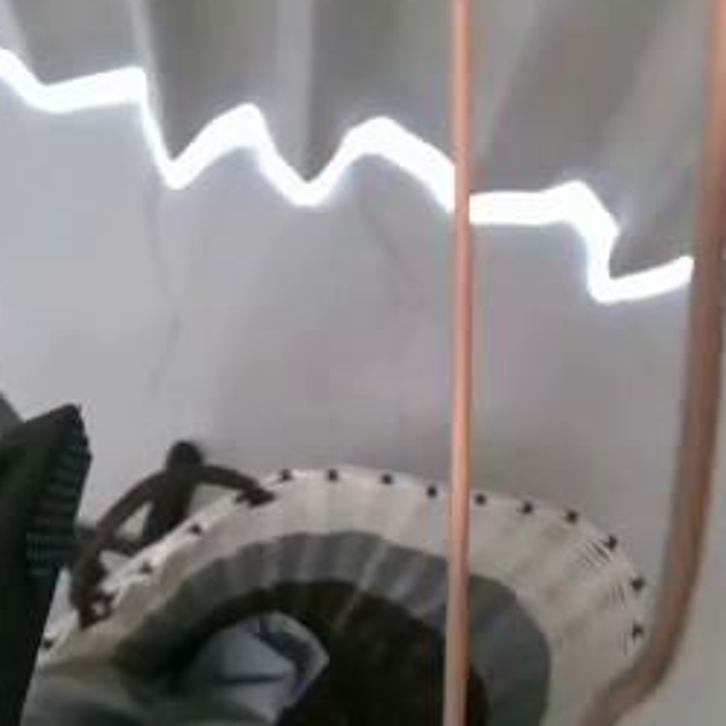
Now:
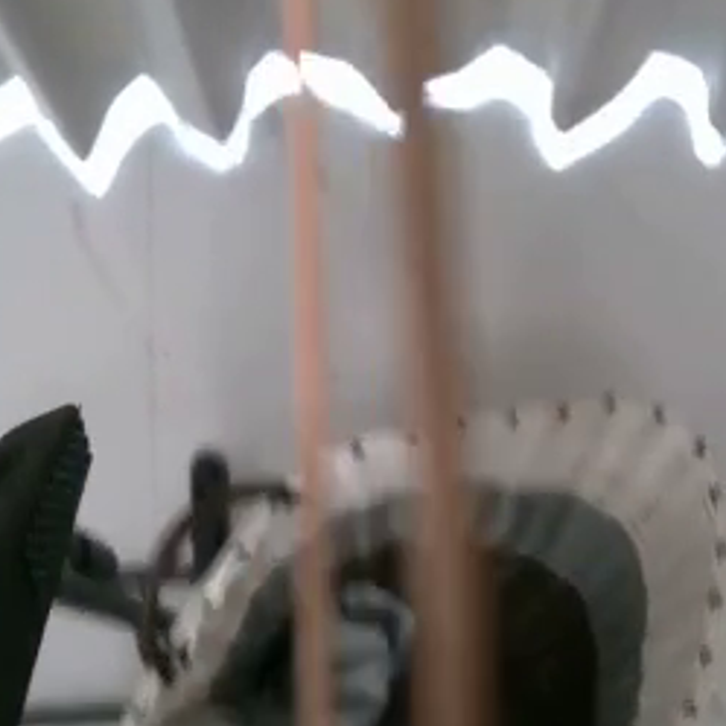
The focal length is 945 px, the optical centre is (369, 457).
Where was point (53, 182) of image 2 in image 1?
[136, 160]
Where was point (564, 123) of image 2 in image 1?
[618, 269]
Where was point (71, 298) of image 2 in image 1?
[117, 260]
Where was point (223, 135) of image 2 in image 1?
[309, 176]
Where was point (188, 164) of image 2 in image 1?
[265, 189]
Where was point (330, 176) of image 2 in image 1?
[392, 236]
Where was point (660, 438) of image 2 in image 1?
[605, 566]
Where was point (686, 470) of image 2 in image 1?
[620, 601]
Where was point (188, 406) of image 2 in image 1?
[187, 393]
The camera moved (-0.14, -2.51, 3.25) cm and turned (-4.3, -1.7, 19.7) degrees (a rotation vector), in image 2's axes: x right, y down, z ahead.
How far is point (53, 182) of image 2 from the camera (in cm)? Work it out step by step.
Match in image 1: (136, 160)
Lens distortion: small
Without the rotation = (136, 160) rotated by (4.3, 1.7, -19.7) degrees = (60, 178)
Shift in x = 60 − 53 = 7 px, too small to triangulate
Depth by eye ≈ 117.2 cm
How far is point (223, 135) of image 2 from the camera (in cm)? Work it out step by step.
Match in image 1: (309, 176)
Lens distortion: small
Without the rotation = (309, 176) rotated by (4.3, 1.7, -19.7) degrees = (230, 132)
Shift in x = 230 − 223 = 7 px, too small to triangulate
Depth by eye ≈ 112.1 cm
